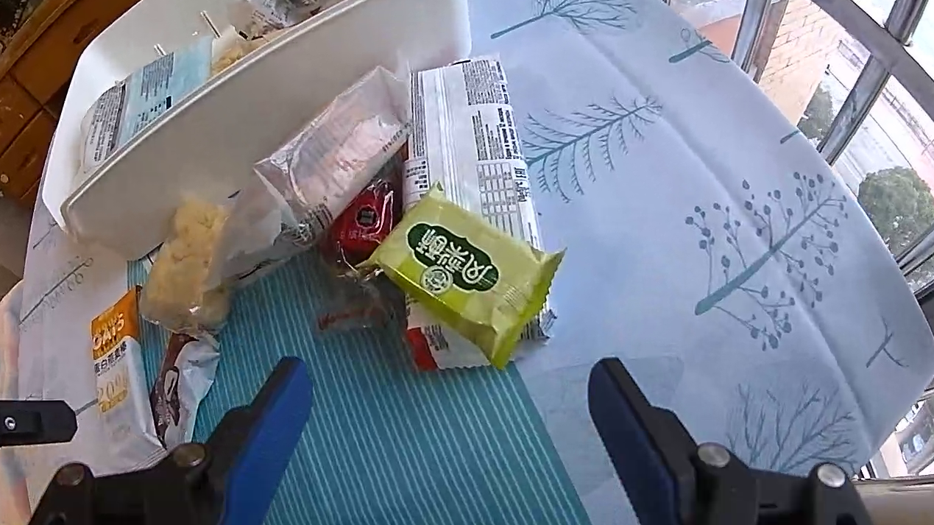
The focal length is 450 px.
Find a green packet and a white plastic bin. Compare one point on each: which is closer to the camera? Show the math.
Green packet: pixel (475, 275), depth ≈ 16.2 cm
White plastic bin: pixel (405, 16), depth ≈ 22.8 cm
Comparison: 16.2 < 22.8
Closer: green packet
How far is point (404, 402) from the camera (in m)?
0.202
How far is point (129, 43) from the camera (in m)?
0.336
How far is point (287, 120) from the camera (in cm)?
24.8
